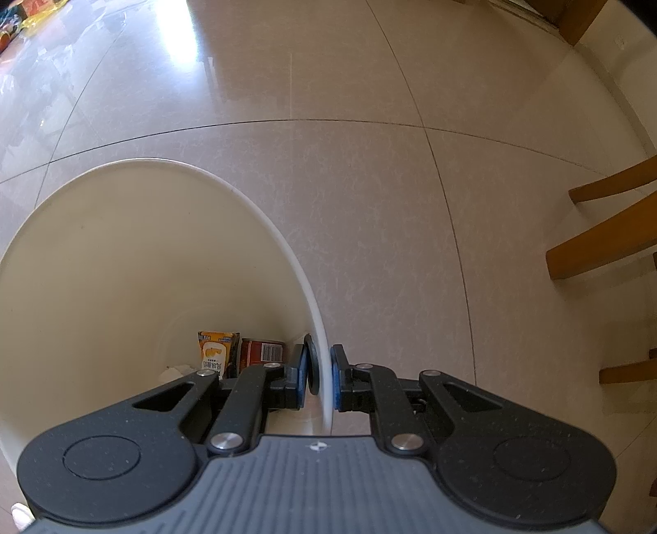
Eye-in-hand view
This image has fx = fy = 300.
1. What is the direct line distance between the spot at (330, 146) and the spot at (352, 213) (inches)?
4.0 inches.
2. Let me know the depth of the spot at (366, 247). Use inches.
13.0 inches.
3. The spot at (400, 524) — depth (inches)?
1.5 inches.
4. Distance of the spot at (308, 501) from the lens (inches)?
1.7 inches.
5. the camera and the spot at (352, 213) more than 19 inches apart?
No.
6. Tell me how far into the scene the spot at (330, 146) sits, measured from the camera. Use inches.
14.3 inches.
